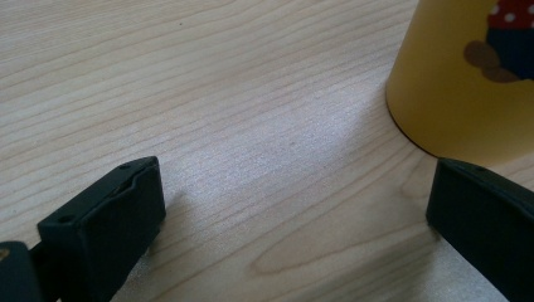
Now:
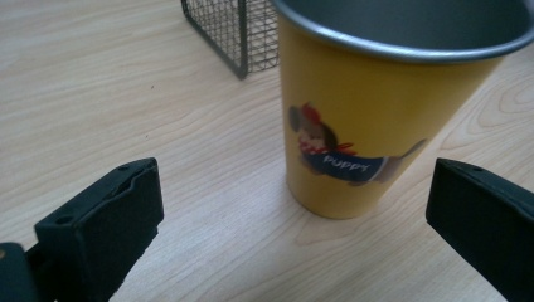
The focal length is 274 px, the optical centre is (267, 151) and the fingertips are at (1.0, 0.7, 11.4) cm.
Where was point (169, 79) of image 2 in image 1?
out of view
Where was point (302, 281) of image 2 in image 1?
[414, 250]
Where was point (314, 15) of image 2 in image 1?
out of view
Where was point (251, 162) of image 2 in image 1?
[331, 72]
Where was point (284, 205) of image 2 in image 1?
[382, 137]
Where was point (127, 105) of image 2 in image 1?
out of view
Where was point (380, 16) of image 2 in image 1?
out of view
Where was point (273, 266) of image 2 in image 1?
[369, 223]
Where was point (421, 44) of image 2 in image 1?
out of view
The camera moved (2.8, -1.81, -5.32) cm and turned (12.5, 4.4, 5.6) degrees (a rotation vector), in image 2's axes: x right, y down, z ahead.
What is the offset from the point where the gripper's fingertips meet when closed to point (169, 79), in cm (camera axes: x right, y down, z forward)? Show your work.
In image 1: out of view, so can't triangulate
Depth ~ 24.3 cm
Right of the camera = (x - centre x) * depth / focal length = (169 - 267) * 24.3 / 274 = -8.7 cm
Down from the camera = (y - centre y) * depth / focal length = (79 - 151) * 24.3 / 274 = -6.4 cm
From the fingertips = (right, down, depth) - fingertips = (-8.7, -6.4, 24.3) - (1.0, 0.7, 11.4) = (-9.7, -7.1, 12.9) cm
Is that point where the fingertips would close? no
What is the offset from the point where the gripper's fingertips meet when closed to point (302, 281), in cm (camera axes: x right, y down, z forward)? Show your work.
In image 1: (414, 250)
Lens distortion: small
Corrected for the turn = (414, 250) rotated by (-12.5, -4.4, -5.6) degrees = (414, 303)
Parallax in x = 414 - 302 = 112 px
Pixels from centre = 414 - 267 = 147 px
Depth = (focal length * move right - pixels from centre * move ahead) / parallax = (274 * 2.8 - 147 * (-5.32)) / 112 = (767.2 - (-782.04)) / 112 = 1549.24 / 112 = 13.8 cm
Right of the camera = (x - centre x) * depth / focal length = (302 - 267) * 13.8 / 274 = 1.8 cm
Down from the camera = (y - centre y) * depth / focal length = (281 - 151) * 13.8 / 274 = 6.5 cm
From the fingertips = (right, down, depth) - fingertips = (1.8, 6.5, 13.8) - (1.0, 0.7, 11.4) = (0.8, 5.8, 2.4) cm
Is that point where the fingertips would close? no
